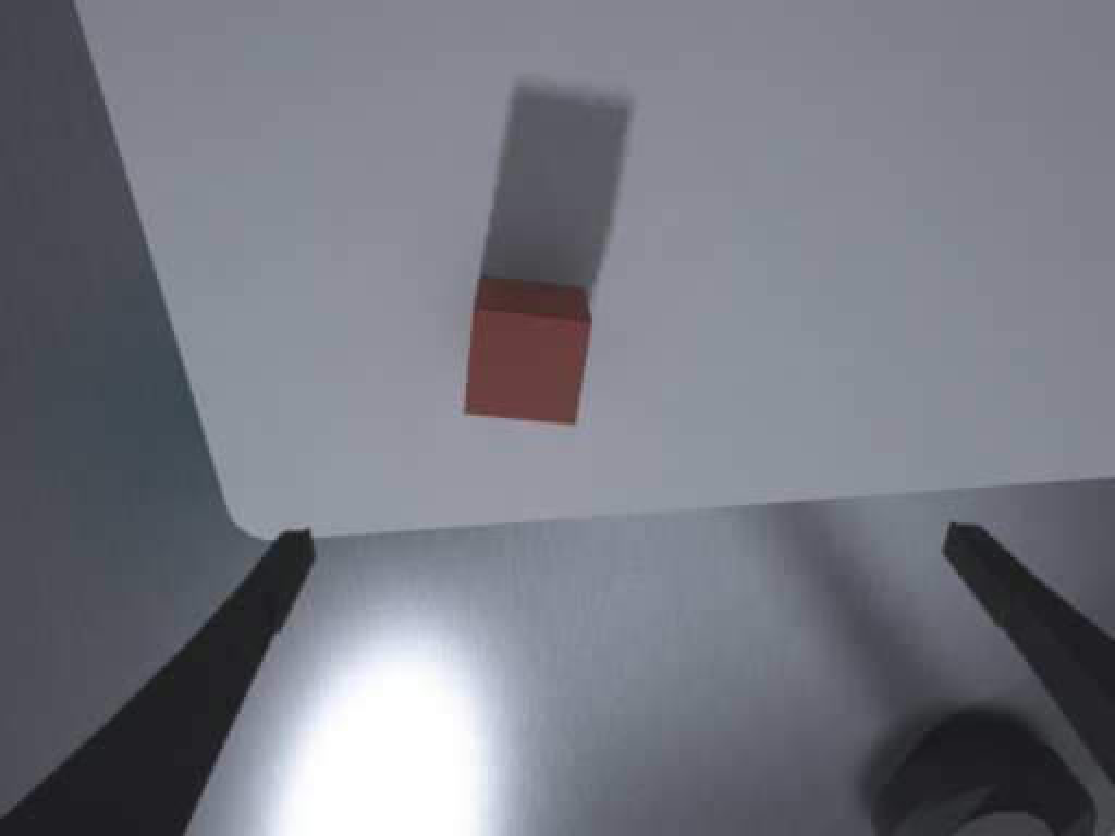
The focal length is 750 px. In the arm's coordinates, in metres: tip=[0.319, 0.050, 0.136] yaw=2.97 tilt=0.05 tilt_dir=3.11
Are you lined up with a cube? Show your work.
Cube: at (528, 351)
Where the gripper would land: (580, 321)
Gap right in the picture ≈ -0.016 m
Gap up in the picture ≈ 0.002 m
Picture right, in the arm's axes = (cos(yaw), sin(yaw)) = (cos(2.97), sin(2.97)) = (-0.985, 0.171)
Picture up, in the arm's axes = (-sin(yaw), cos(yaw)) = (-0.171, -0.985)
Move = gap right * picture right + gap up * picture up = -0.016 * (-0.985, 0.171) + 0.002 * (-0.171, -0.985) = (0.015, -0.005) m
Goal = tip + move = (0.319, 0.050) + (0.015, -0.005) = (0.334, 0.045) m
Length of the move = sqrt(0.015^2 + (-0.005)^2) = 0.016 m
Lined up (within 0.02 m)? 0.016 < 0.02, so yes
